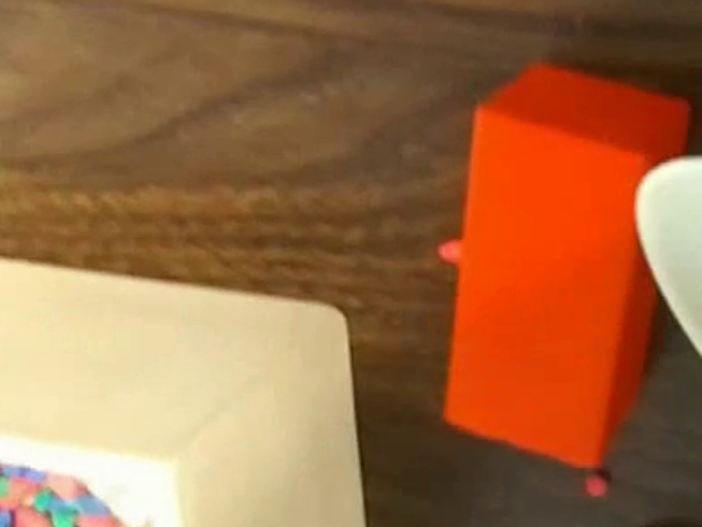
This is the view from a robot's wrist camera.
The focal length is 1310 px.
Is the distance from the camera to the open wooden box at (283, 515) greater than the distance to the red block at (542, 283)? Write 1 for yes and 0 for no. 1
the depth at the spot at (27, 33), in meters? ~0.272 meters
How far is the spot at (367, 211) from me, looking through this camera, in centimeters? ~25.5 centimeters
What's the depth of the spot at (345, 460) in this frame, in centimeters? ~27.7 centimeters
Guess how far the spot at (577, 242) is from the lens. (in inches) ~8.0 inches
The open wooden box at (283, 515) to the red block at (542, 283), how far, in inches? ~3.0 inches
